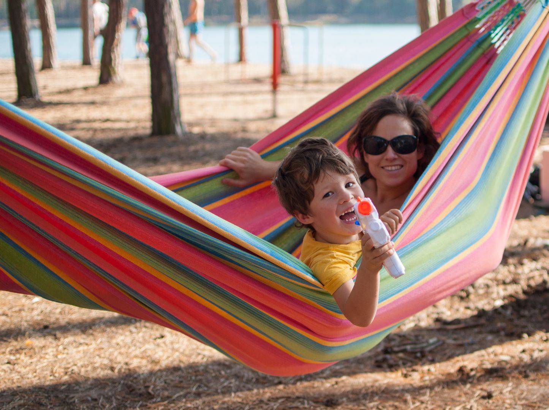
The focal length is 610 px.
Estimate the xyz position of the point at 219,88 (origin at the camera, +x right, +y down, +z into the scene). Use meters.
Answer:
(-0.75, -1.60, 8.37)

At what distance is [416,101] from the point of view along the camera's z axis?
1955mm

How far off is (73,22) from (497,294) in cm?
2969

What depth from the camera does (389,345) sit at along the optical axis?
7.48 ft

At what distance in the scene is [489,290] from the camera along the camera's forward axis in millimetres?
2662

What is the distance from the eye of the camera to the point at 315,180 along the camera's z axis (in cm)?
138

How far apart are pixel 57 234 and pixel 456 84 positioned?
1.51 m

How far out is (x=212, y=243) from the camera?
1.39 m

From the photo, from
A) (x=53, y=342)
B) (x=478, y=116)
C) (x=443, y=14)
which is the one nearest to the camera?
(x=478, y=116)

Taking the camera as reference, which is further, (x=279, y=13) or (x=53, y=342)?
(x=279, y=13)

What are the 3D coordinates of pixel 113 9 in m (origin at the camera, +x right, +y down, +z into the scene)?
(-1.91, -2.33, 7.30)

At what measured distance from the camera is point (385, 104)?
191 centimetres

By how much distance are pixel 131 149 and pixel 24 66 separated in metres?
2.29

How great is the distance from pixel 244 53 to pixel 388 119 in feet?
29.8

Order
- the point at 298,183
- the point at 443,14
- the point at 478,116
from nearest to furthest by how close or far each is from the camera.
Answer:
the point at 298,183 < the point at 478,116 < the point at 443,14

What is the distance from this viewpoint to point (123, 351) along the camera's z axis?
220 centimetres

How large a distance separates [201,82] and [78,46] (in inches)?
455

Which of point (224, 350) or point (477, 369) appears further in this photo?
point (477, 369)

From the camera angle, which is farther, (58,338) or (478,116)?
(58,338)

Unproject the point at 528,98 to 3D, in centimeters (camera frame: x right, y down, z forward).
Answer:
(84, -36, 204)

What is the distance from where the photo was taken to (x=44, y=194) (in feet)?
4.93

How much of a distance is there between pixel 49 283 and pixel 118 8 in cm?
636

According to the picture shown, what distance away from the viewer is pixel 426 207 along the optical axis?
1.58 meters
